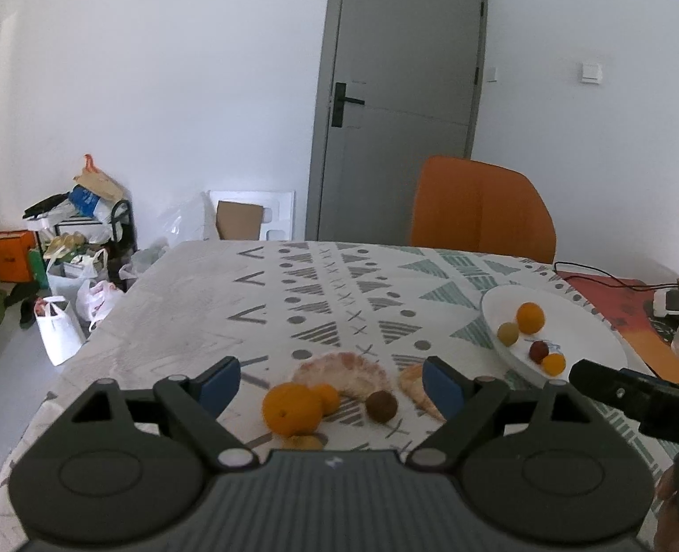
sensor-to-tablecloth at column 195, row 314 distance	33 cm
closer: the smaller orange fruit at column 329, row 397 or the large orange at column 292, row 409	The large orange
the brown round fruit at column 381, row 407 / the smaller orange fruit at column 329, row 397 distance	4 cm
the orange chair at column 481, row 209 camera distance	85 cm
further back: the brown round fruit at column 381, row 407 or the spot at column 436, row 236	The spot at column 436, row 236
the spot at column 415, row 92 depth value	152 cm
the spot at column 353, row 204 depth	175 cm
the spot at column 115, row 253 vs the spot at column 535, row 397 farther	The spot at column 115, row 253
